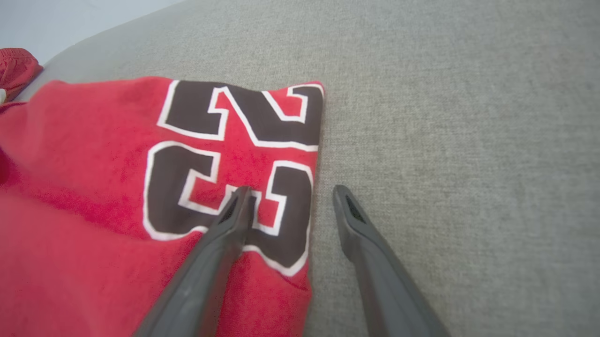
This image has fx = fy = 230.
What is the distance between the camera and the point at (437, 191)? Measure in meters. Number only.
0.087

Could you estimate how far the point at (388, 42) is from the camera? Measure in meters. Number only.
0.127

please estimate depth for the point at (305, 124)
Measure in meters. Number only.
0.107

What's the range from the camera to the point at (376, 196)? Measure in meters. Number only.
0.093

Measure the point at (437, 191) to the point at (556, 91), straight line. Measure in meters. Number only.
0.068

